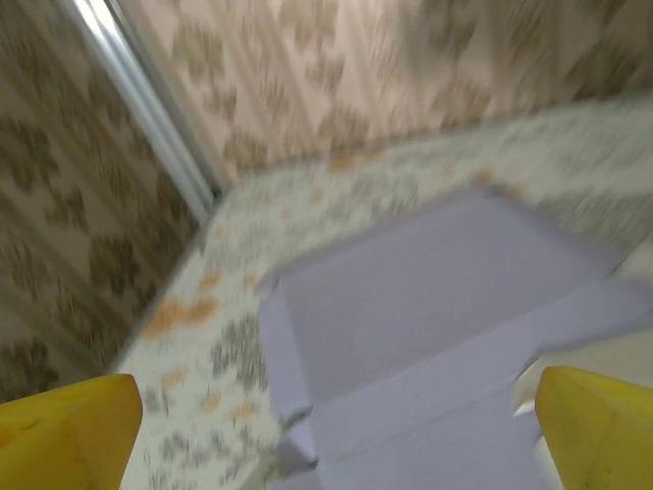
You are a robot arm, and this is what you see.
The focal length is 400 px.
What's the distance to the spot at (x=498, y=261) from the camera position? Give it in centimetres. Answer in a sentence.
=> It's 28.5 cm away.
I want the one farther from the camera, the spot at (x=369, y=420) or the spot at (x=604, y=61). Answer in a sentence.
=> The spot at (x=604, y=61) is further.
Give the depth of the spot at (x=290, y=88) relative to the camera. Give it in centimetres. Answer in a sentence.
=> Its depth is about 47.8 cm.
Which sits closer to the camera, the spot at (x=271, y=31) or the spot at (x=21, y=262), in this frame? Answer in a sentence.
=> That would be the spot at (x=21, y=262).
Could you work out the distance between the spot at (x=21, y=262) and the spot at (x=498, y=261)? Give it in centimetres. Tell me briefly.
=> Roughly 39.1 cm.
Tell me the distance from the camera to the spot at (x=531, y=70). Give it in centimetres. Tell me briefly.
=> 42.1 cm or so.
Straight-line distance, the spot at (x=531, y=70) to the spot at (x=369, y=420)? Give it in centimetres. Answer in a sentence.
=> They're about 39.9 cm apart.
